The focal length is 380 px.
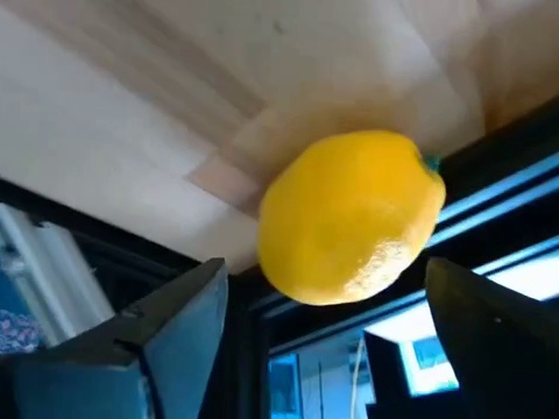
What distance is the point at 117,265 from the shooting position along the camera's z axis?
170 mm

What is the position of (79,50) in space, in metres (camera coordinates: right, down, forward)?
(-0.054, -0.043, 0.105)

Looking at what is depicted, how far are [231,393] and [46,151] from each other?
12.4 cm

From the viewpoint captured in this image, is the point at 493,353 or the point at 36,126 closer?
the point at 493,353

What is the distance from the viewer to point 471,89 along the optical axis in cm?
11.6

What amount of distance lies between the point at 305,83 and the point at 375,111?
0.026 meters

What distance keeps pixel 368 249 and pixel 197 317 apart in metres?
0.055

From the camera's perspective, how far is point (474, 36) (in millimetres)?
102

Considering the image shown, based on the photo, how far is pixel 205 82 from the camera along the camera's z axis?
114mm

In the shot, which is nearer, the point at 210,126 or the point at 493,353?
the point at 493,353

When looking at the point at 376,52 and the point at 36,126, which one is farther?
the point at 36,126

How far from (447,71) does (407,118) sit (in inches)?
0.78

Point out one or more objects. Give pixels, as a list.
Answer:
- yellow lemon (352, 215)

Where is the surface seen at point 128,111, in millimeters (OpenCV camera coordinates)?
(-48, -31, 122)

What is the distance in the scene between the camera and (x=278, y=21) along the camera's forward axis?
99 mm

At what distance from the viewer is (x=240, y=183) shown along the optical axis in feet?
0.497

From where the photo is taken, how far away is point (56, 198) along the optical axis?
15.7cm

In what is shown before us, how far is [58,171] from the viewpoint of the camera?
5.67 inches
